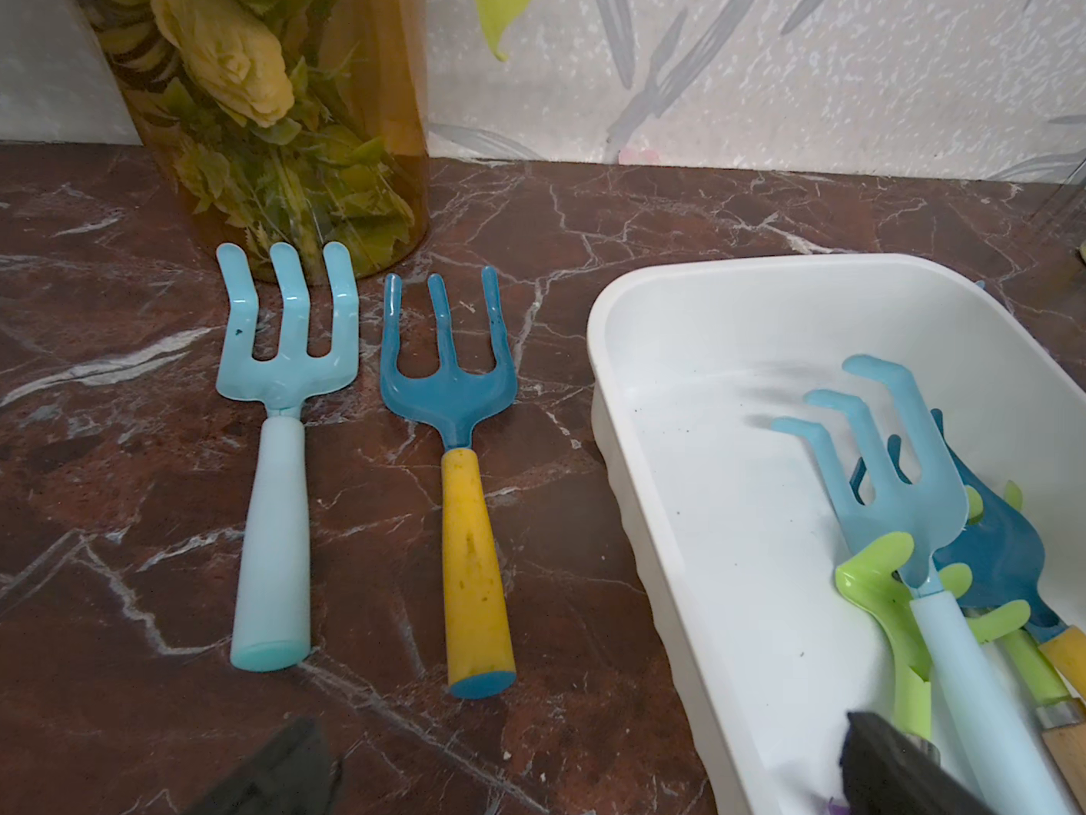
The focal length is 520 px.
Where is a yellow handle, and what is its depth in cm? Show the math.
Position in the image: (481, 657)
Endpoints: (467, 448), (483, 696)
Apparent span = √((483 - 467)² + (696 - 448)²) = 249 px
True span ≈ 10.1 cm
Distance from the camera = focal length × true span / apparent span = 520 × 10.1 / 249 = 21.1 cm
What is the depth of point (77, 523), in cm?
21.4
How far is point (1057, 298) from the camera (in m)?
0.451
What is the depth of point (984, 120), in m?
0.542
